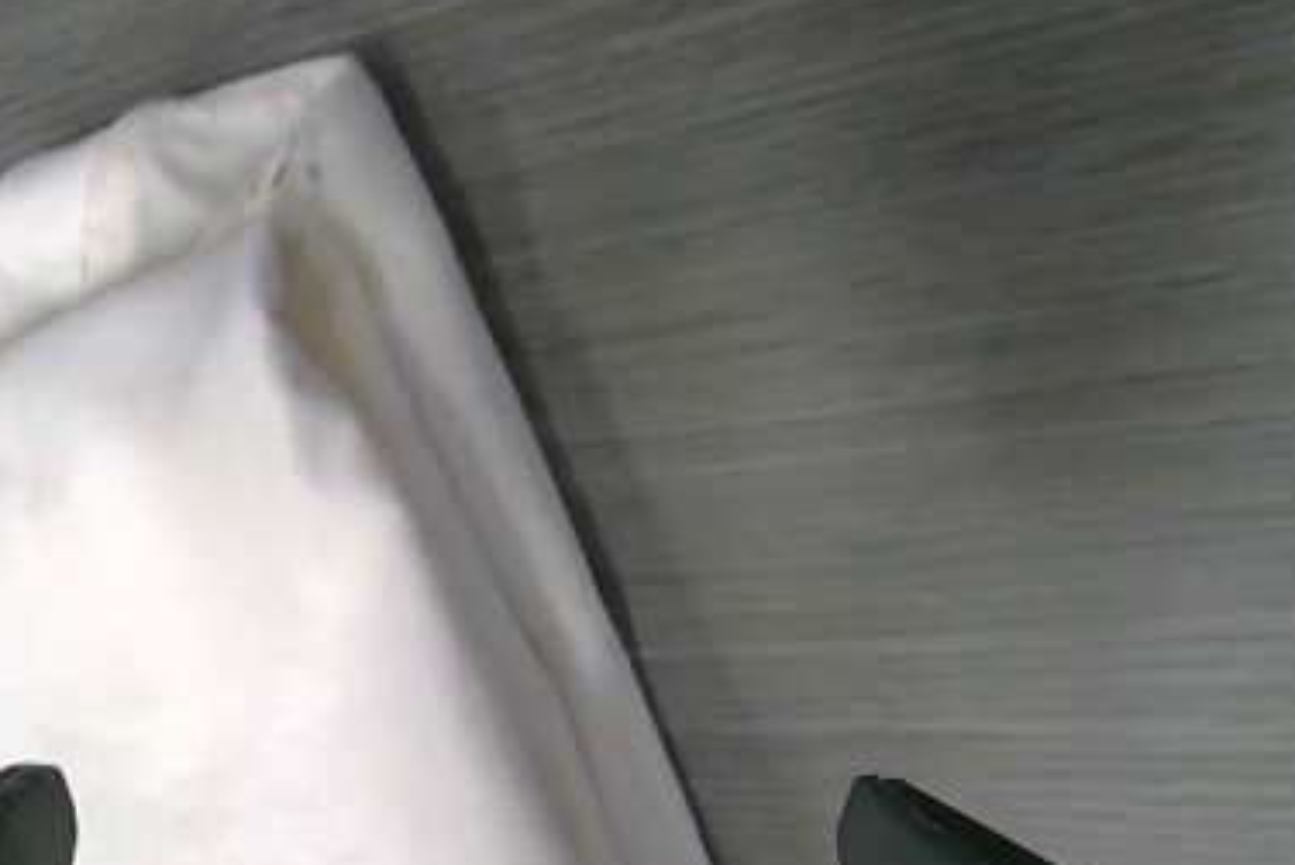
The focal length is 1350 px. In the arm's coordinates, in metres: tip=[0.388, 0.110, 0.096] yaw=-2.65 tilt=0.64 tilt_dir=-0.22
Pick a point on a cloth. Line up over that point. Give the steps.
Cloth: at (194, 522)
Going straight down, the gripper lands at: (702, 553)
Offset right in the picture ≈ -0.070 m
Offset up in the picture ≈ 0.005 m
Picture right, in the arm's axes = (cos(yaw), sin(yaw)) = (cos(-2.65), sin(-2.65)) = (-0.882, -0.472)
Picture up, in the arm's axes = (-sin(yaw), cos(yaw)) = (0.472, -0.882)
Move = offset right · picture right + offset up · picture up = -0.070 · (-0.882, -0.472) + 0.005 · (0.472, -0.882) = (0.064, 0.029) m
New position = tip + move = (0.388, 0.110) + (0.064, 0.029) = (0.452, 0.139) m
Distance to move = √(0.064² + 0.029²) = 0.070 m
Lined up to begin with (within 0.02 m)? 0.070 ≥ 0.02, so no
